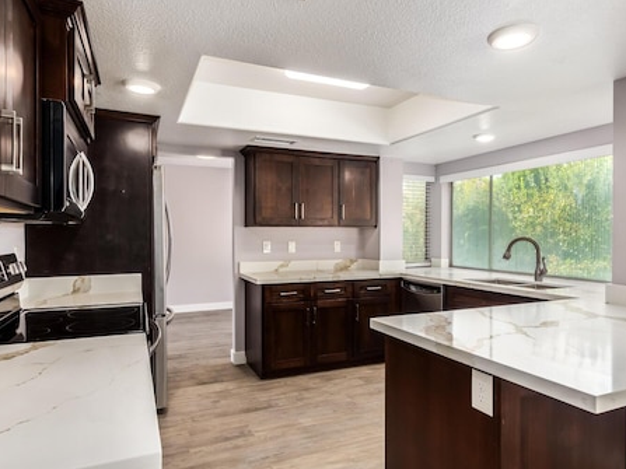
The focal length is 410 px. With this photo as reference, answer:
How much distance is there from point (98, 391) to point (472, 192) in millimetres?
4537

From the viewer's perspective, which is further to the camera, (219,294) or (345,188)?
(219,294)

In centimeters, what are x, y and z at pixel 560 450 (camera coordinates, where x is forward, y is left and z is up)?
(135, -82, -71)

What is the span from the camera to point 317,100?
3644mm

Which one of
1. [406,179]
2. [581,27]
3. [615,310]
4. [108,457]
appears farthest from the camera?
[406,179]

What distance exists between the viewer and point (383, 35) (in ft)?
5.85

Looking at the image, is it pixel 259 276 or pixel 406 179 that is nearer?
pixel 259 276

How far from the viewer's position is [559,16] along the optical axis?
1.59 m

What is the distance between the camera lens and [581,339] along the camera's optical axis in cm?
152

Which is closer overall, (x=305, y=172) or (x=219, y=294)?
(x=305, y=172)

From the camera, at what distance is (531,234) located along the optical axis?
4.05 meters

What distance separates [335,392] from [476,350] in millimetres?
2245

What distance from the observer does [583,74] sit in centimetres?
219

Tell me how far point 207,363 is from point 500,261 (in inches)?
128

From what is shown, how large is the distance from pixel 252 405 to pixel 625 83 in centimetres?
317

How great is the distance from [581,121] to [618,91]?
0.98 m

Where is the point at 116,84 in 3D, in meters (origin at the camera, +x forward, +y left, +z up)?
(2.35, 1.11, 0.85)

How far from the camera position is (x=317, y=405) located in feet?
10.3

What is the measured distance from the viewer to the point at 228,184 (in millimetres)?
7081

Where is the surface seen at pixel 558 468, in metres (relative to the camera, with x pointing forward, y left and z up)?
(1.34, -0.80, -0.77)

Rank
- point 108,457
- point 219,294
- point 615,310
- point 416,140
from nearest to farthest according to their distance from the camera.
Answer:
point 108,457 < point 615,310 < point 416,140 < point 219,294

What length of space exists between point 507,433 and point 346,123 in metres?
3.00

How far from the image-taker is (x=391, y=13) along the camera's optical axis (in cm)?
160
